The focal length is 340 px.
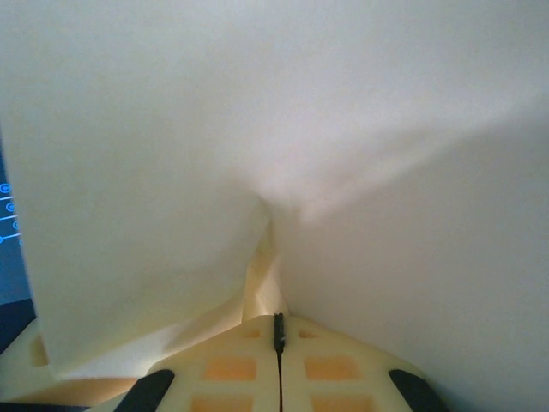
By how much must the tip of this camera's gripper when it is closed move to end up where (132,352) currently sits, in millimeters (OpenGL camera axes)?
(-44, -8, -7)

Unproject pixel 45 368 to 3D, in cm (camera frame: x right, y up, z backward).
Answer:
(-6.2, -4.3, -8.9)

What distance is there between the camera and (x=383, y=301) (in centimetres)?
6.4

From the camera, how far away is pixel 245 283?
10.3cm

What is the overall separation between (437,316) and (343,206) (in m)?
0.03

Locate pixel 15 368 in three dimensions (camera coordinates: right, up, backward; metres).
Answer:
(-0.067, -0.041, -0.085)

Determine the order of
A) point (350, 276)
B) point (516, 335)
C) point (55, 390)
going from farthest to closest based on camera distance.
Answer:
point (55, 390) > point (350, 276) > point (516, 335)

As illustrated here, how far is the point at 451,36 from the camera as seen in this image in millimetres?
44

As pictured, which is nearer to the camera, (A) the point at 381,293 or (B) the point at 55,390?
(A) the point at 381,293

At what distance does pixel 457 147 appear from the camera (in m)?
0.05

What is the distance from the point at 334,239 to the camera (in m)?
0.07

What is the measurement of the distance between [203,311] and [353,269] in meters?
0.06

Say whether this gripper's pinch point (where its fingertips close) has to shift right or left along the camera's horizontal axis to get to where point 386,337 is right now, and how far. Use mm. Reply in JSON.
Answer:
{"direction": "right", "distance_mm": 21}

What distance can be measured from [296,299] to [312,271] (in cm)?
1.4

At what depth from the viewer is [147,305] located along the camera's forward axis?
107 mm

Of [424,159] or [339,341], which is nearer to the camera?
[424,159]

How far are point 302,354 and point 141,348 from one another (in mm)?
57

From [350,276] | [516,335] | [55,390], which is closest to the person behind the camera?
[516,335]

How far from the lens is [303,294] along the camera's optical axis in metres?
0.08

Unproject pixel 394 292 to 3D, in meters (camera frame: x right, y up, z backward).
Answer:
(0.022, -0.015, -0.062)

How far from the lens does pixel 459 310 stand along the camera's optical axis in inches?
2.11

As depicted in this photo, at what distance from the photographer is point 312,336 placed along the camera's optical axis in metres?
0.08

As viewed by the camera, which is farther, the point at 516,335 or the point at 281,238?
the point at 281,238

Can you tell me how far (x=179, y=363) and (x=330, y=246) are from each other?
3.8cm

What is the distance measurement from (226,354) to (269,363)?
10mm

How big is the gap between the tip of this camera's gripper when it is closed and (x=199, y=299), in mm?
30
